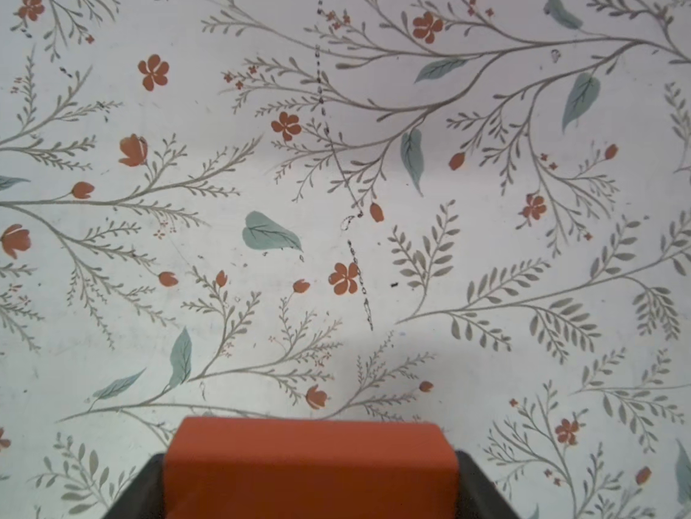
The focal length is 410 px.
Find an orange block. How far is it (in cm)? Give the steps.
Location: (299, 505)
Endpoints: (165, 501), (455, 509)
Size in the image = sqrt((455 - 165)^2 + (509 - 501)^2) = 290 px
Real size ≈ 5.8 cm
Depth = focal length * real size / size in the image = 410 * 5.8 / 290 = 8.2 cm
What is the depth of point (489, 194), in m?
0.22
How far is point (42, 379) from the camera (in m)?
0.21
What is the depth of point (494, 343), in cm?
21.8
